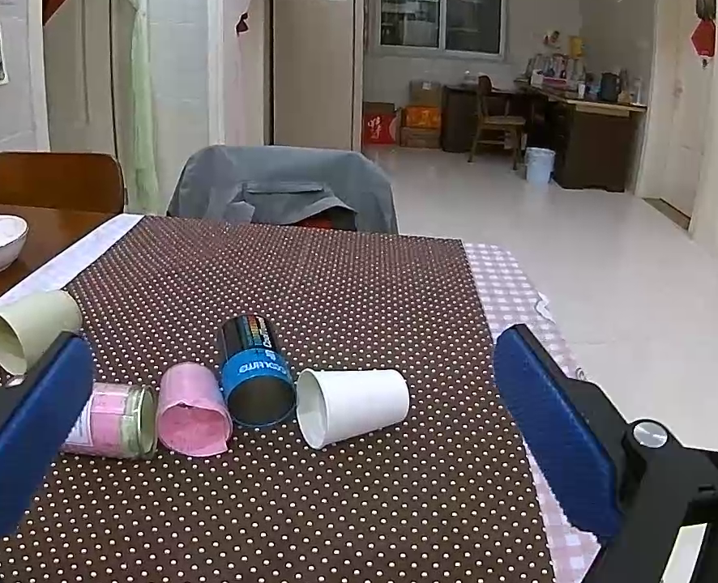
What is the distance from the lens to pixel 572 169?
3.786m

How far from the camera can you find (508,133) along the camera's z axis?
454.8 centimetres

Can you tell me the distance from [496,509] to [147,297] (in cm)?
51.1

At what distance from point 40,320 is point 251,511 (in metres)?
0.308

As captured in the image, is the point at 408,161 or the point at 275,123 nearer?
the point at 275,123

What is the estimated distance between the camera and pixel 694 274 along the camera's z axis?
2.475 m

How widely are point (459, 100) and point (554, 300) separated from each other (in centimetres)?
296.9

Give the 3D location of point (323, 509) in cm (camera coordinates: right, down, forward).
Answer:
(-2.3, 18.0, 38.2)

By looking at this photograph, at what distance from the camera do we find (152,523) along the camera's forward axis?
0.343m

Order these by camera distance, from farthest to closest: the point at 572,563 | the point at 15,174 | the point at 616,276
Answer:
the point at 616,276
the point at 15,174
the point at 572,563

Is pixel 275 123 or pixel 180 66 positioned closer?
pixel 180 66

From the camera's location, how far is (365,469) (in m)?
0.425

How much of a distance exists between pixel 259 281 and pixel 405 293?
21.0 cm

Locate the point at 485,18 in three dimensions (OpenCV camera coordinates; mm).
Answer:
(1416, -2765, 4565)

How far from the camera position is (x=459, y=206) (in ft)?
10.933

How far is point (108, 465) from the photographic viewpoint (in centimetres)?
38.7

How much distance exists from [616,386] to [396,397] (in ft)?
5.083

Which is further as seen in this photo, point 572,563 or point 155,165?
point 155,165

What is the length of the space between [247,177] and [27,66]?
3.212 feet

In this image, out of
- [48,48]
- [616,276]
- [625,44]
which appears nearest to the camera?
[48,48]

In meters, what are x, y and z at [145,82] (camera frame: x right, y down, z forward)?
(-1.059, -1.023, 2.174)

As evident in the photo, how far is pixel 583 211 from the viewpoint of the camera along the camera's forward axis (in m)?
3.365

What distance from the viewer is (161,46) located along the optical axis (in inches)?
85.09
